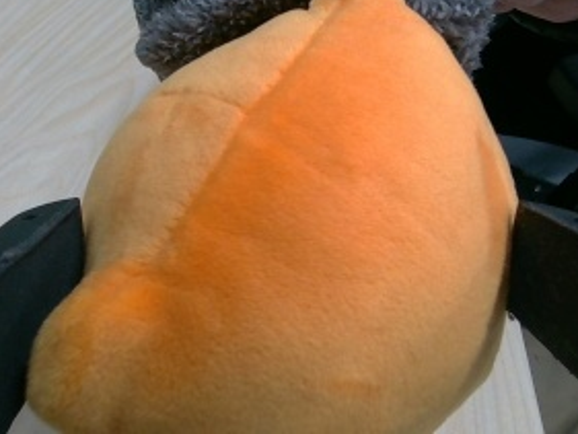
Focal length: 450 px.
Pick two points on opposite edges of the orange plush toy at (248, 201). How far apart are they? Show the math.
Real size ≈ 8.6 cm
Edges: (85, 201), (515, 201)
Size in the image = 515 − 85 = 430 px
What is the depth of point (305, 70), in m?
0.074
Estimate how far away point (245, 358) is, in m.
0.063
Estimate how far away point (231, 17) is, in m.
0.111
